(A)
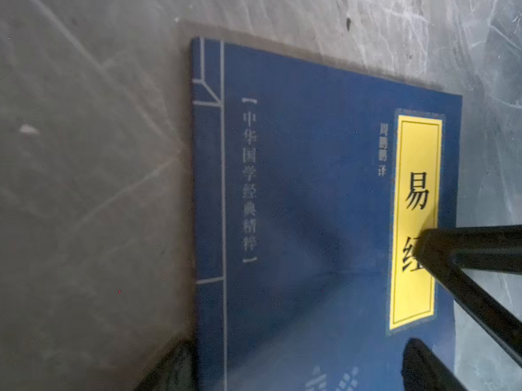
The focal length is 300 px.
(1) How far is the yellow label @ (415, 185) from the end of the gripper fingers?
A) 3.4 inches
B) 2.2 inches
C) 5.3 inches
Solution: A) 3.4 inches
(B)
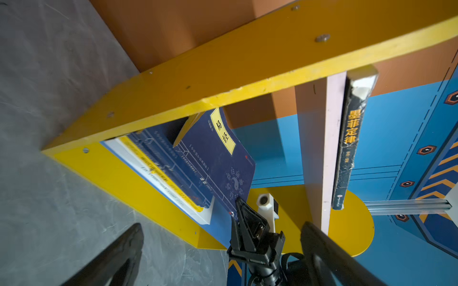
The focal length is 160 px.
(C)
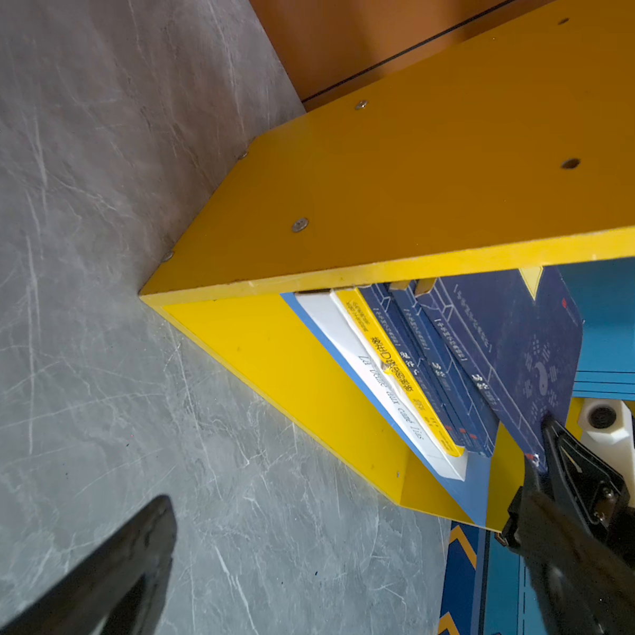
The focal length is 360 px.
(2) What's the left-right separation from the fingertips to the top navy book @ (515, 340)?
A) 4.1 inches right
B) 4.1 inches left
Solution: A) 4.1 inches right
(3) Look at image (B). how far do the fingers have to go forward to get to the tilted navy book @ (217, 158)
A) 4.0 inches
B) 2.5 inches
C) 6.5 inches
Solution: C) 6.5 inches
